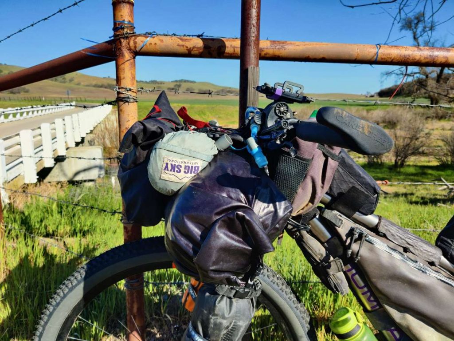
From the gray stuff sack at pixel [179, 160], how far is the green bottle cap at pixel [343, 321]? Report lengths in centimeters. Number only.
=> 57.2
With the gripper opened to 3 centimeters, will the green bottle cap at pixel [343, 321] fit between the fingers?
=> No.
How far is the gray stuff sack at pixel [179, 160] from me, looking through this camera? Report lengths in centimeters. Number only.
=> 109.5
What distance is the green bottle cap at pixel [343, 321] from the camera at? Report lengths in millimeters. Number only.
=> 1269
